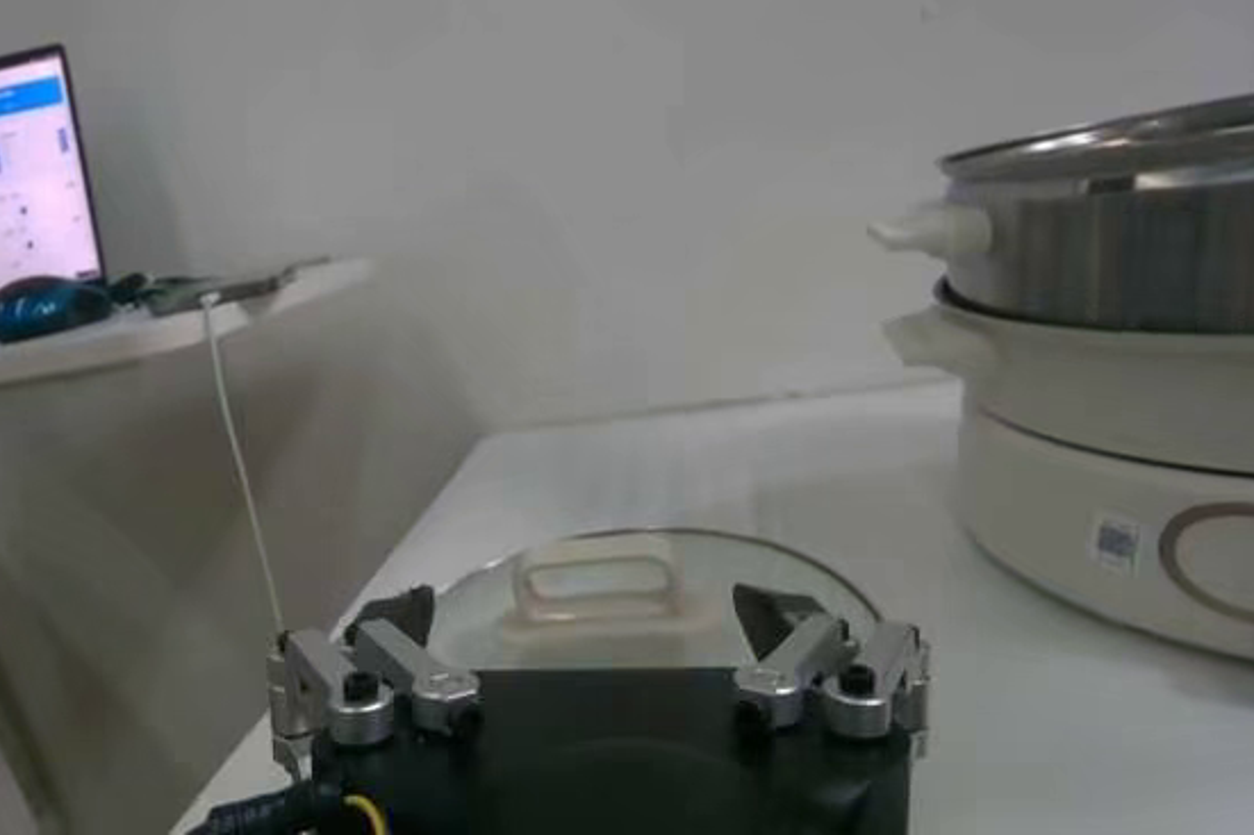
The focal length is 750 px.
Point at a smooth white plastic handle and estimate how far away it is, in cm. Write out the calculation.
Position in the image: (581, 554)
Edge pixels: (513, 585), (678, 572)
Apparent span = √((678 − 513)² + (585 − 572)²) = 166 px
True span ≈ 8.8 cm
Distance from the camera = focal length × true span ÷ apparent span = 750 × 8.8 ÷ 166 = 39.8 cm
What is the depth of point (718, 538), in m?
0.503
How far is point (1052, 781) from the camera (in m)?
0.283
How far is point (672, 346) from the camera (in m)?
0.764
